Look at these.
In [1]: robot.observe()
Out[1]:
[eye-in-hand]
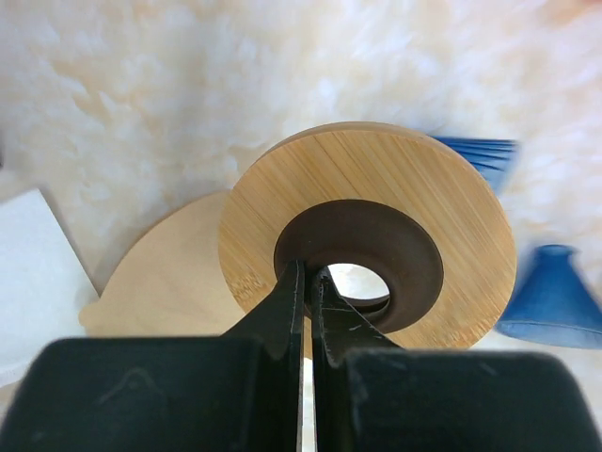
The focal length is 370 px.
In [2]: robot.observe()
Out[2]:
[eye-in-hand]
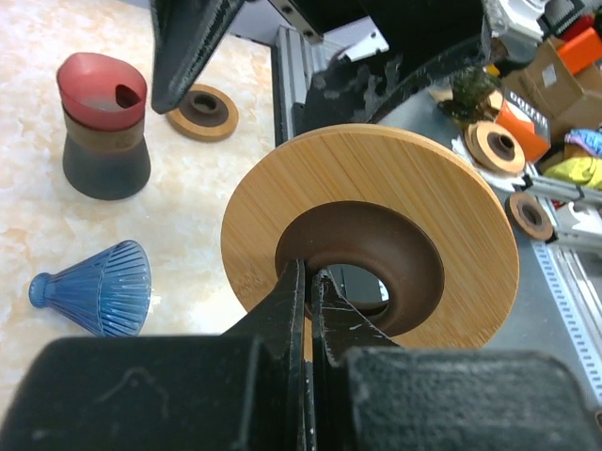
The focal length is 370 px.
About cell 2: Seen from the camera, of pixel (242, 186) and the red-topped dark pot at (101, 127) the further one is the red-topped dark pot at (101, 127).
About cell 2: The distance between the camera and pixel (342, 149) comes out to 122 millimetres.
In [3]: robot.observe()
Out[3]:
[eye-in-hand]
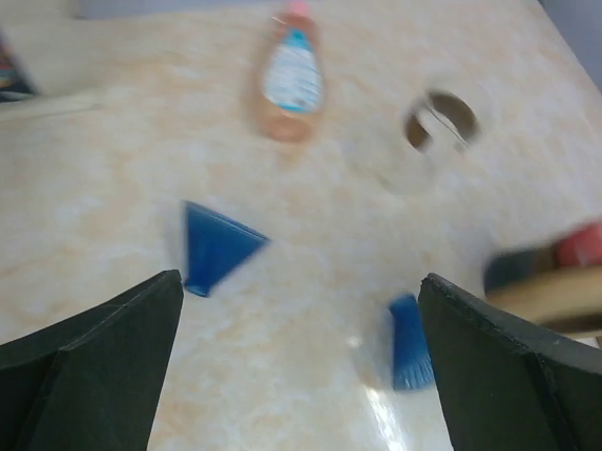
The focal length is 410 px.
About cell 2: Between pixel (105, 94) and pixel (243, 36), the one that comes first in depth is pixel (105, 94).
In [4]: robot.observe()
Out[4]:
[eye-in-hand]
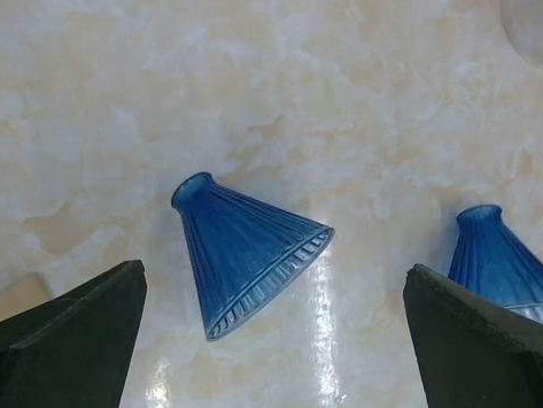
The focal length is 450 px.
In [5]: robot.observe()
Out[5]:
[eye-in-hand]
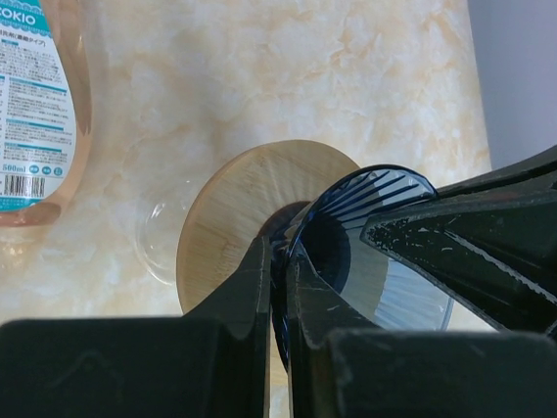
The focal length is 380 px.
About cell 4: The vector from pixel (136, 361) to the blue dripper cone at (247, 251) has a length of 111 millimetres.
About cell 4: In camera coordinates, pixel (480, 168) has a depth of 350 millimetres.
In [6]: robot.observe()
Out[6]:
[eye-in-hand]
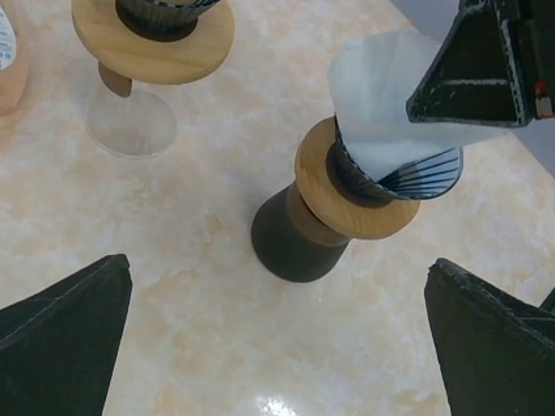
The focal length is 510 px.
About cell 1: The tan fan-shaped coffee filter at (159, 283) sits 269 millimetres from the camera.
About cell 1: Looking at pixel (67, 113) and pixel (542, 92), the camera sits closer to pixel (67, 113).
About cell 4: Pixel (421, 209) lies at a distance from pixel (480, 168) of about 62 millimetres.
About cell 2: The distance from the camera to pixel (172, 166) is 464 millimetres.
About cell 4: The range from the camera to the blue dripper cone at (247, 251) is 235 millimetres.
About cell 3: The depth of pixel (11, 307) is 382 millimetres.
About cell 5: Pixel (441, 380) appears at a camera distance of 31 millimetres.
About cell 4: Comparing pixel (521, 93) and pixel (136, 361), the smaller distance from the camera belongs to pixel (136, 361).
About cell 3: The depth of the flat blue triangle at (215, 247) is 439 millimetres.
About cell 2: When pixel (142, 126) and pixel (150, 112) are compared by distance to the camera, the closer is pixel (142, 126).
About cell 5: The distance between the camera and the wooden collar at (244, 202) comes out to 173 millimetres.
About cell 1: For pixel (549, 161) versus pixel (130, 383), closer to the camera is pixel (130, 383).
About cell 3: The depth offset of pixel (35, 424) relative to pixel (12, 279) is -323 millimetres.
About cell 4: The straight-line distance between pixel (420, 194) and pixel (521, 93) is 127 millimetres.
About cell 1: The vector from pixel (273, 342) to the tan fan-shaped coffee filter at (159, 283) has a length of 221 millimetres.
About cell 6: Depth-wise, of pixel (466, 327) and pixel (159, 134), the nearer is pixel (466, 327).
